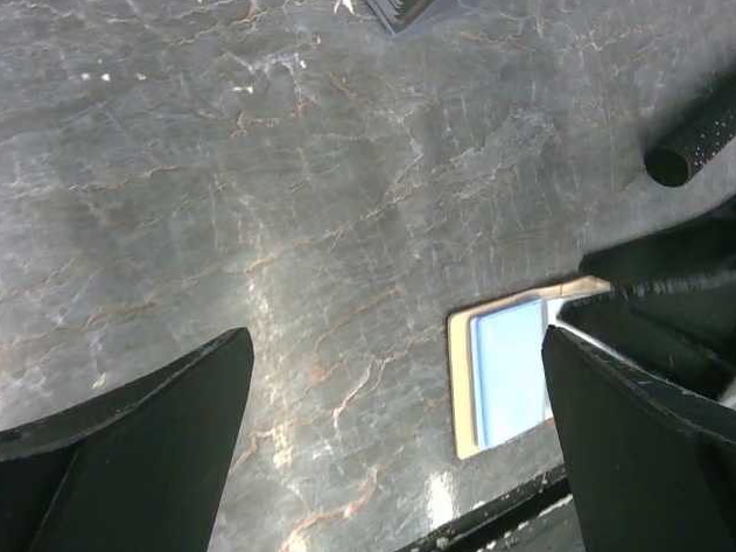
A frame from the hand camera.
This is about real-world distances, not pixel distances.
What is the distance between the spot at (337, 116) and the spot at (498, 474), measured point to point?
10.8 inches
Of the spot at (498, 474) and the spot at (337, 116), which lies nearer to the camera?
the spot at (337, 116)
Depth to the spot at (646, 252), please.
11.2 inches
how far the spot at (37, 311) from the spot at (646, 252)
12.2 inches
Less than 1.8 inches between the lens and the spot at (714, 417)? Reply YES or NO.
NO
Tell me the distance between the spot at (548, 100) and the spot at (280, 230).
8.4 inches
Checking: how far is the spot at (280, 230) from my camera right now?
10.4 inches
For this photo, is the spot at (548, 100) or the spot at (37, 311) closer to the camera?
the spot at (37, 311)
